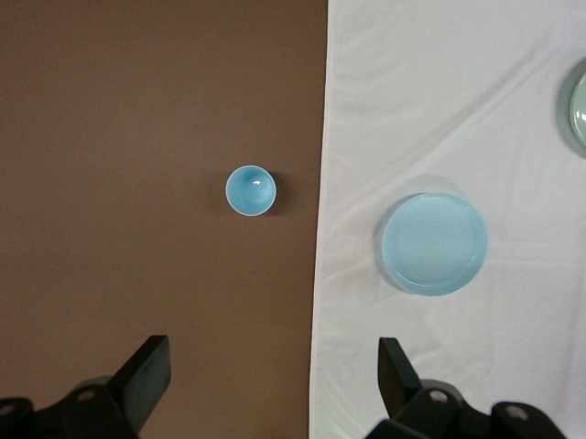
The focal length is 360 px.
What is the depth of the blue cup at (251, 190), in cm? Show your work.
True span ≈ 8.5 cm
Edges: (251, 165), (251, 216)
Span in pixels = 216 − 165 = 51 px
Distance from the camera = focal length × true span ÷ span in pixels = 360 × 8.5 ÷ 51 = 60.0 cm
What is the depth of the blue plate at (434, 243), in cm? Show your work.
True span ≈ 19.1 cm
Edges: (381, 244), (488, 244)
Span in pixels = 488 − 381 = 107 px
Distance from the camera = focal length × true span ÷ span in pixels = 360 × 19.1 ÷ 107 = 64.3 cm
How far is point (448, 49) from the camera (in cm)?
58.8
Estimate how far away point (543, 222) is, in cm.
62.6
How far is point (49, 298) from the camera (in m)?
0.652
